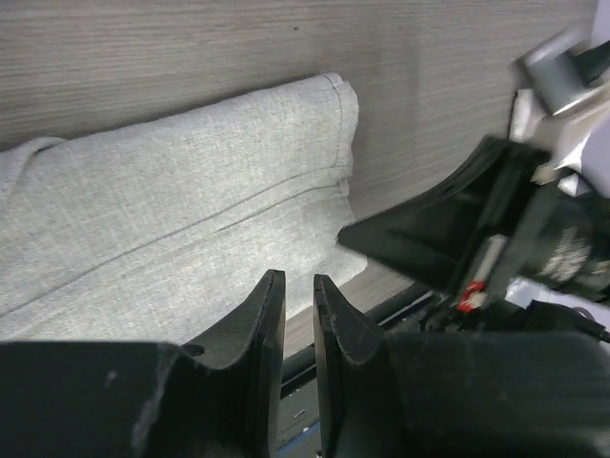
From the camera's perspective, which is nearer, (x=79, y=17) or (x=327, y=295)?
(x=327, y=295)

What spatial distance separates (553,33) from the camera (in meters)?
0.446

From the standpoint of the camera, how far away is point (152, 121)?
20.7 cm

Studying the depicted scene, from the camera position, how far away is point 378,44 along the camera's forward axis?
289 mm

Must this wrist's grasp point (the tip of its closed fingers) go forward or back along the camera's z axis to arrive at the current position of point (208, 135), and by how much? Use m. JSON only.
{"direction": "forward", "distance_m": 0.074}

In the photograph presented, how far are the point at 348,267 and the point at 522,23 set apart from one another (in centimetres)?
33.2

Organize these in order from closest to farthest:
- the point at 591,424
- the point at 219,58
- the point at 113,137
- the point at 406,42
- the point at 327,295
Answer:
the point at 591,424 < the point at 327,295 < the point at 113,137 < the point at 219,58 < the point at 406,42

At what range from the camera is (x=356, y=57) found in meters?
0.280

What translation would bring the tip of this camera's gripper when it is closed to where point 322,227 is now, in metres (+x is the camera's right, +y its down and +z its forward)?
(0.017, -0.021, 0.159)

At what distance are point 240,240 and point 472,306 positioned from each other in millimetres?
155

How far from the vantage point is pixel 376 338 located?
0.257ft

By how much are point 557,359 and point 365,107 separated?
29.1 cm

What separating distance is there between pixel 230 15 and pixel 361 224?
15.0cm

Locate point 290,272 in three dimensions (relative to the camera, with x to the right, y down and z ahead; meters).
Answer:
(-0.013, 0.033, 0.299)

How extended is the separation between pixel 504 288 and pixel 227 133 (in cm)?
18.7

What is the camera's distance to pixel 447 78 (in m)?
0.352

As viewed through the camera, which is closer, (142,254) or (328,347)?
(328,347)

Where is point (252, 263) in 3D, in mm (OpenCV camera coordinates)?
(-40, 24, 277)

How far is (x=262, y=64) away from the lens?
0.778 ft

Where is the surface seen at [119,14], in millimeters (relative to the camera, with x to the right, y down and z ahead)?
(-93, -107, 184)

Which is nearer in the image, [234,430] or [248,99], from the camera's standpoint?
[234,430]

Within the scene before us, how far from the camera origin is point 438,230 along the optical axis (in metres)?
0.234

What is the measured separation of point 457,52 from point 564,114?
7.19 inches

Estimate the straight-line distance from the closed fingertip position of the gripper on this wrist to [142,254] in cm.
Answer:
12.3

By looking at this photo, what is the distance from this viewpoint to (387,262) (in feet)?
0.823

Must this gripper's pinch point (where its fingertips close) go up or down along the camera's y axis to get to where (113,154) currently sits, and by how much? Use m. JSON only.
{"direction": "up", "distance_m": 0.060}

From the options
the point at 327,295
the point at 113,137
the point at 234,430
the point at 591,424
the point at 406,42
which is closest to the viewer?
the point at 591,424
